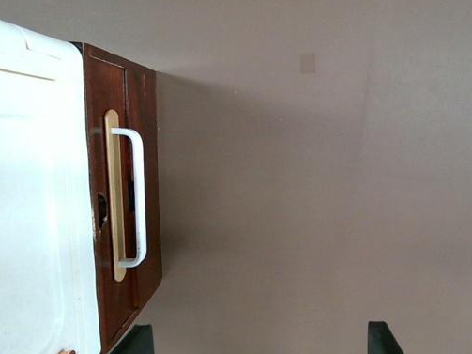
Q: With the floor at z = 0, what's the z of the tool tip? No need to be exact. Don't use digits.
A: forty-three centimetres
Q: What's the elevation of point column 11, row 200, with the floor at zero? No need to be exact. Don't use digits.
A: thirty-one centimetres
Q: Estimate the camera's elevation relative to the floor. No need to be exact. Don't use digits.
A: fifty-eight centimetres
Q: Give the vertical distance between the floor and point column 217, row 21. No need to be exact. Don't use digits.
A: zero centimetres
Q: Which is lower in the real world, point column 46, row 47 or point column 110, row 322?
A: point column 110, row 322
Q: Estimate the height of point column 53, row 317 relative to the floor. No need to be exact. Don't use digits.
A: twenty-eight centimetres
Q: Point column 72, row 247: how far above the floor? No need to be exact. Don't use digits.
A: twenty-five centimetres
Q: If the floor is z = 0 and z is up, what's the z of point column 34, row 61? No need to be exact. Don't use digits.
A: twenty-seven centimetres
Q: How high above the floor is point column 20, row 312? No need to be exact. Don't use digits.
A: thirty-two centimetres
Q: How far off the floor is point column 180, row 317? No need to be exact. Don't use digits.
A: zero centimetres
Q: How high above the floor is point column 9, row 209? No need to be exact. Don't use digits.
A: thirty-two centimetres
